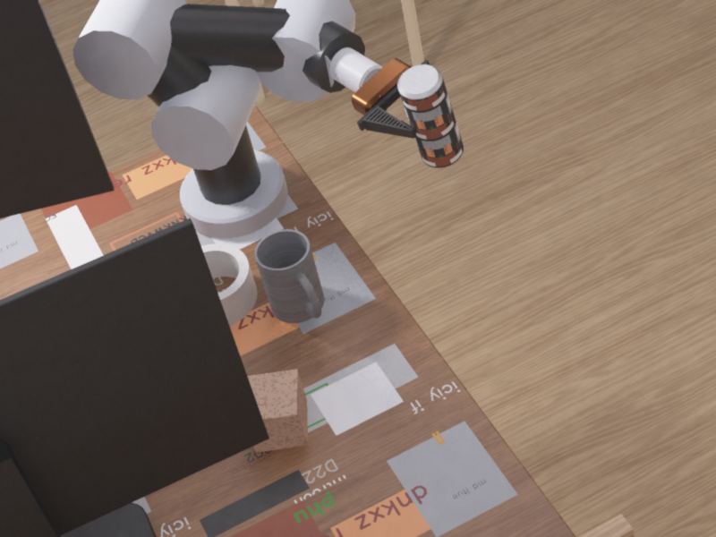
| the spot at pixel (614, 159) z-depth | 3.03 m |
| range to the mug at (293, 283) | 1.69 m |
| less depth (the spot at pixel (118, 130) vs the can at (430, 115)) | the can at (430, 115) |
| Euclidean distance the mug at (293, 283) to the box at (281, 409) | 0.18 m |
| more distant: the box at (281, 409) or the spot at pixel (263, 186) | the spot at pixel (263, 186) |
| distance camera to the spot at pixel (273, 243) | 1.73 m |
